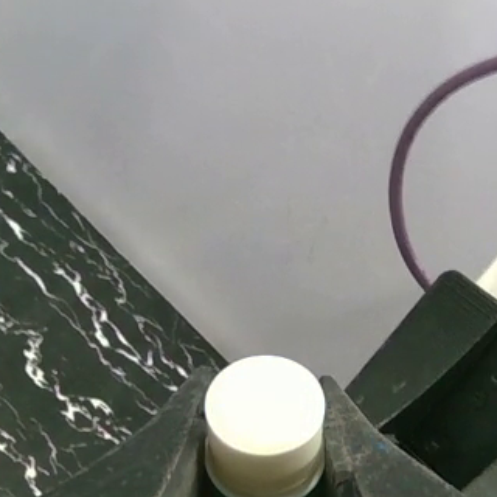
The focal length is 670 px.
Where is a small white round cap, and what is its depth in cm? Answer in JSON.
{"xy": [266, 393], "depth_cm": 9.7}
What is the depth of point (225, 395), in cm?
9.8
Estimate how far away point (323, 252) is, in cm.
83.8
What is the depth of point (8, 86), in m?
0.864
